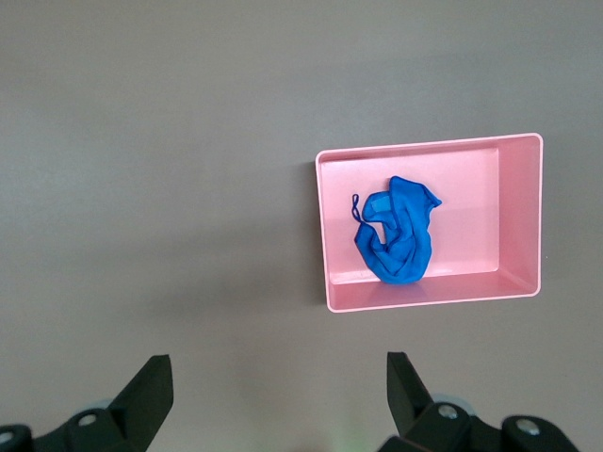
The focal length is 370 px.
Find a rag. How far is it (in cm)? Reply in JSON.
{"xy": [397, 232], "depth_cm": 60.6}
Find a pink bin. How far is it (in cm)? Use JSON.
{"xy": [519, 202], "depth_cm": 56.7}
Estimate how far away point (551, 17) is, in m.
0.570
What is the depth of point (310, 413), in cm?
69.3
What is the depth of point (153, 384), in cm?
13.1
